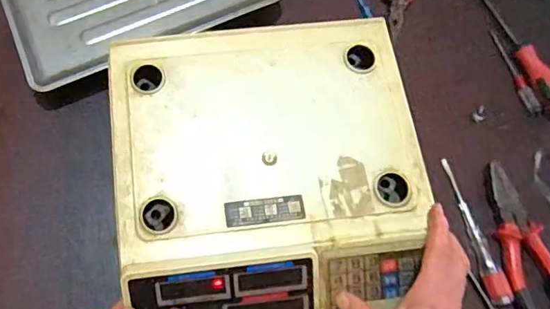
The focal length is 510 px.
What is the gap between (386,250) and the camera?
542mm

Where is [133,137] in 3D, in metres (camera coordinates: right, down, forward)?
(-0.151, -0.018, 0.531)

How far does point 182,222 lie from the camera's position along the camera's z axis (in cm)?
51.3

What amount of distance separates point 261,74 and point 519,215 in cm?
32.5

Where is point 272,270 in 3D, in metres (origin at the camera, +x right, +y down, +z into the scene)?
(-0.005, 0.113, 0.521)

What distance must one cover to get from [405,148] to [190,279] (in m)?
0.263

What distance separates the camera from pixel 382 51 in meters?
0.596

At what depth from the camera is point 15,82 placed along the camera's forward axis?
0.620m

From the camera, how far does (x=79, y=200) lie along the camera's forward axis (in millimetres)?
591

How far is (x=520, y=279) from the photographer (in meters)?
0.601

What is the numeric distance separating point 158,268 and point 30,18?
0.368 m

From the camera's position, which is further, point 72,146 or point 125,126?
point 72,146

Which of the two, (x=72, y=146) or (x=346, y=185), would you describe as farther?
(x=72, y=146)

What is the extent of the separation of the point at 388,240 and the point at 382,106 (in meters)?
0.142

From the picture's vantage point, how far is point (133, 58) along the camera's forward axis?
550 mm

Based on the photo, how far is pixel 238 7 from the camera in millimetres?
647

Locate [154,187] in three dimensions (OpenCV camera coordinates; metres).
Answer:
(-0.125, 0.033, 0.518)

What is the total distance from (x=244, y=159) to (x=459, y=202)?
0.267 metres

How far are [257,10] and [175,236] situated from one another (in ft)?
1.032

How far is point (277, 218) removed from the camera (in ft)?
1.736

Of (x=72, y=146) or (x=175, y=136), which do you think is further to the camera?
(x=72, y=146)
